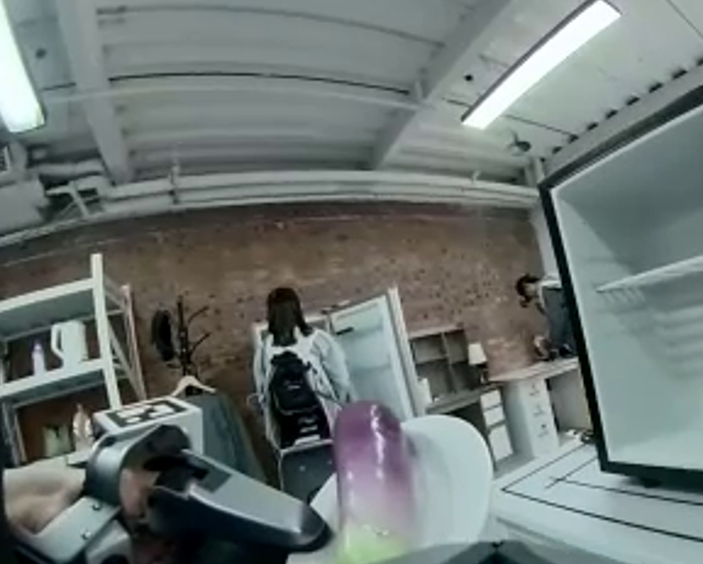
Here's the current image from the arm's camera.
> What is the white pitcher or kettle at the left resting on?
A white shelf
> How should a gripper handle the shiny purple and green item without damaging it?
Grip it gently around its middle, using only enough force to keep the smooth surface from slipping.
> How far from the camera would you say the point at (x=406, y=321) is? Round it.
3.2 m
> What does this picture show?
A wide-angle view from a gripper of a room with a brick wall, with a purple and green eggplant-like object up close, shelves, an open white-lined cabinet or appliance, and two people in the background.
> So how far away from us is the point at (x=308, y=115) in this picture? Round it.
2.8 m
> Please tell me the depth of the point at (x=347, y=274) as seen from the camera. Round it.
3.2 m
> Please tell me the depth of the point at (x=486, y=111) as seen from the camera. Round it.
2.3 m
